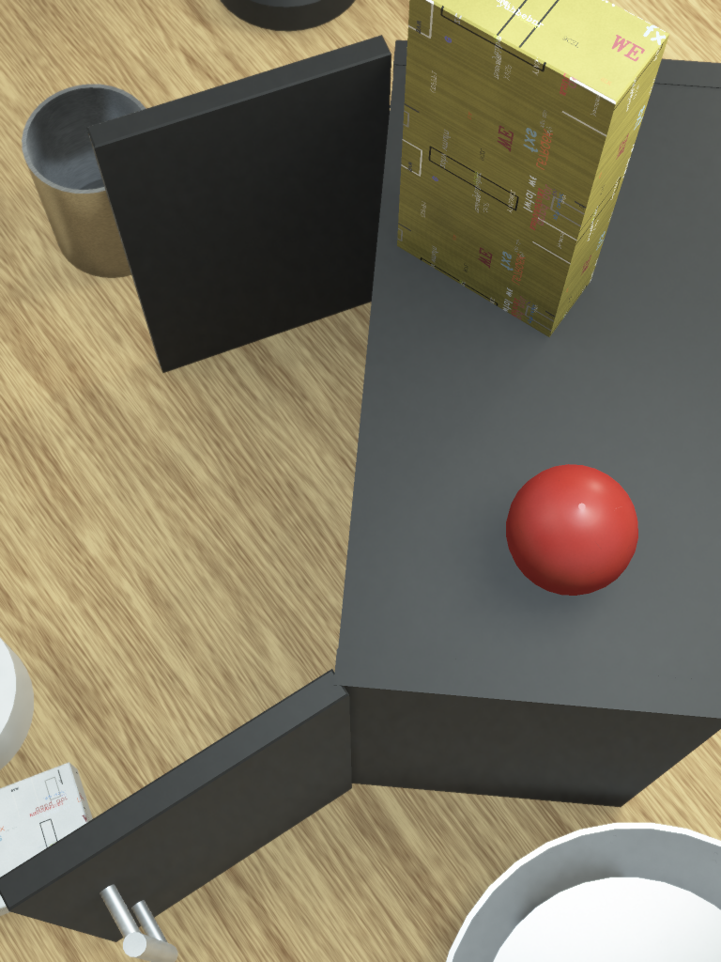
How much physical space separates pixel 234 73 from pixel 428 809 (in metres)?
0.57

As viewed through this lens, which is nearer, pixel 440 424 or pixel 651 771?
pixel 440 424

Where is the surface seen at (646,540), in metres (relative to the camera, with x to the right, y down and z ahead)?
(0.130, 0.027, 0.599)

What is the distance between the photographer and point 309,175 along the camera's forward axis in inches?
30.44

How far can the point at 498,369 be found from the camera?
0.63 metres

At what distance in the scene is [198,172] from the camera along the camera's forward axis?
731 millimetres

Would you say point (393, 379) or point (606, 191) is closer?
point (606, 191)

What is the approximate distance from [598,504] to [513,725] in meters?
0.13

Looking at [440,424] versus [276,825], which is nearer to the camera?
[440,424]

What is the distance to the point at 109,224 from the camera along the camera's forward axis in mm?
889

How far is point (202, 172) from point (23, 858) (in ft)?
1.35

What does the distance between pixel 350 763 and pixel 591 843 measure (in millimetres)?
156

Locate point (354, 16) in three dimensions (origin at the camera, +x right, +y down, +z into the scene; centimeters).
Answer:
(-0.5, -36.7, 104.1)

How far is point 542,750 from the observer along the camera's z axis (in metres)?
0.67

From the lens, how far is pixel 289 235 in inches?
32.40

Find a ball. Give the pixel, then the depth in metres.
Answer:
(572, 530), 0.543 metres

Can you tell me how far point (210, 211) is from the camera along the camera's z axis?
2.522 ft

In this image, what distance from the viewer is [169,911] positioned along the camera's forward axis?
788mm
